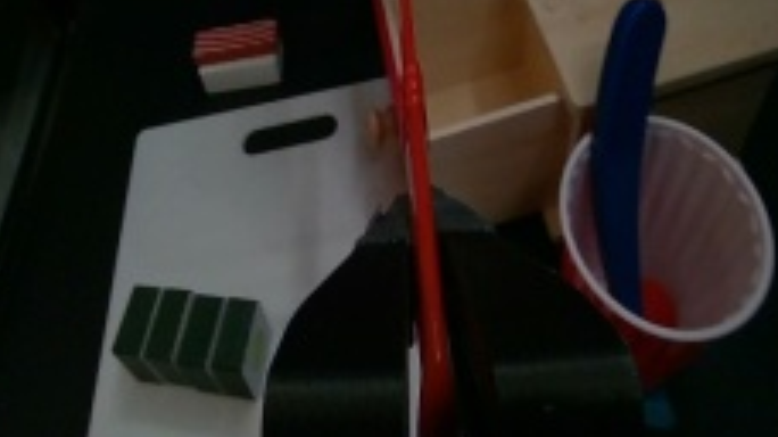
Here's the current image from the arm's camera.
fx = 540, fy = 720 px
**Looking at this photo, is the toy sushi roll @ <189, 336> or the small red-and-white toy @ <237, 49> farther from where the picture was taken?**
The small red-and-white toy

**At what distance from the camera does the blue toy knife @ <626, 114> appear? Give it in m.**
0.273 metres

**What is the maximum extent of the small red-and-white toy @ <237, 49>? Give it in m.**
0.080 metres

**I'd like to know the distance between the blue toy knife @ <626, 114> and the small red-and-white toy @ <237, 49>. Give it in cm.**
33.4 centimetres

